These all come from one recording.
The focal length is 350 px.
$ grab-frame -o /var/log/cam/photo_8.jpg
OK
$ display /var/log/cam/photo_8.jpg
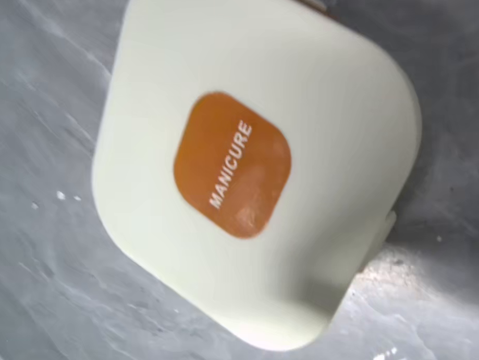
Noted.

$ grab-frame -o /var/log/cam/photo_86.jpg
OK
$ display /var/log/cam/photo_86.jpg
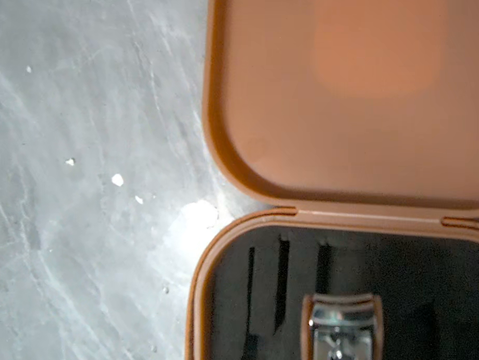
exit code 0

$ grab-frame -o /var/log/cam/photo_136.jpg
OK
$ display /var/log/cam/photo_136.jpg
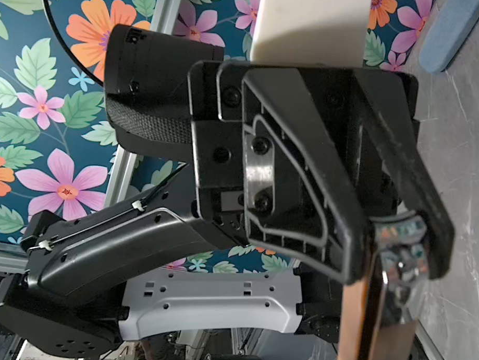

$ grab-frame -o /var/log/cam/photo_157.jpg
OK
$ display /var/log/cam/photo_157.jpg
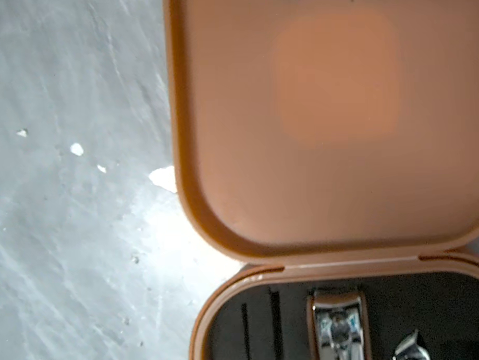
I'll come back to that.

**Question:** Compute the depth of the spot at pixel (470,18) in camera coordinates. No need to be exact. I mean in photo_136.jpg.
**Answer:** The camera is 0.42 m from the spot at pixel (470,18).

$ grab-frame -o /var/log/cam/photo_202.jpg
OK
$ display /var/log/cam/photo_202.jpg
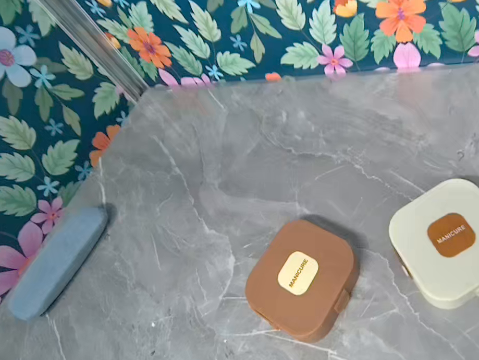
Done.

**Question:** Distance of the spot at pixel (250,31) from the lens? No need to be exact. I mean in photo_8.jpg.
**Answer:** The spot at pixel (250,31) sits about 0.10 m away.

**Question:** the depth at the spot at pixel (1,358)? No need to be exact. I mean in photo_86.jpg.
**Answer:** 0.18 m from the camera.

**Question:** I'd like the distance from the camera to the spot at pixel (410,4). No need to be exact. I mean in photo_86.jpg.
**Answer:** Its depth is about 0.10 m.

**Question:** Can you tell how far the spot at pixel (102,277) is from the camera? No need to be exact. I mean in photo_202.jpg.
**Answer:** I'd say 0.56 m.

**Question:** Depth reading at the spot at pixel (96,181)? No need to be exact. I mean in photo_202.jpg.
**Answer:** Maybe 0.71 m.

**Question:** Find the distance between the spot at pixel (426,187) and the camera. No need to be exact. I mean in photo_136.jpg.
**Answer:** About 0.09 m from the camera.

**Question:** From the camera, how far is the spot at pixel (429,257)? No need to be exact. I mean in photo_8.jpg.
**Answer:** The camera is 0.11 m from the spot at pixel (429,257).

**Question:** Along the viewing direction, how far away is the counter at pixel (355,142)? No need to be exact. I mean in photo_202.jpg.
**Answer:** That's 0.47 m.

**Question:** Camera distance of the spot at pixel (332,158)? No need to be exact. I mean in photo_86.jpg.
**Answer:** The camera is 0.11 m from the spot at pixel (332,158).

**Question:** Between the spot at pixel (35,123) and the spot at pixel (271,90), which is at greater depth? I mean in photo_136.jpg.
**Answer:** The spot at pixel (35,123) is the more distant one.

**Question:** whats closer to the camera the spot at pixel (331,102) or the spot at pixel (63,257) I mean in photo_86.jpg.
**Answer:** Should be the spot at pixel (331,102).

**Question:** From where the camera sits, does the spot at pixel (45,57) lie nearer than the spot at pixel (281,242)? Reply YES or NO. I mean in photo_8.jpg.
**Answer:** NO

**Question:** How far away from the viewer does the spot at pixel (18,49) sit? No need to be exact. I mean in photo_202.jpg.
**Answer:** Estimated at 0.70 m.

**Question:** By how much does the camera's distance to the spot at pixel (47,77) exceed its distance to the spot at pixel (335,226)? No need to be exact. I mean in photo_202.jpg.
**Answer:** Roughly 0.32 m.

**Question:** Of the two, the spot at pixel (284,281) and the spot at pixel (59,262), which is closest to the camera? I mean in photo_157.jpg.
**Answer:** The spot at pixel (284,281) is in front.

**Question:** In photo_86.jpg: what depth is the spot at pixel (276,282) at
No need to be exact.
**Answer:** Looks like 0.11 m.

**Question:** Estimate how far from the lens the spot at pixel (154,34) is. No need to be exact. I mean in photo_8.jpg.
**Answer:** Estimated at 0.12 m.

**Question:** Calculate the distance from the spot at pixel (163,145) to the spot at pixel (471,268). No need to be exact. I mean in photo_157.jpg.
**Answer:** I get 0.11 m.

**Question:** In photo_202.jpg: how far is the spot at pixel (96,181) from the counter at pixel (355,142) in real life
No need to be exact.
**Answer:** Looks like 0.48 m.

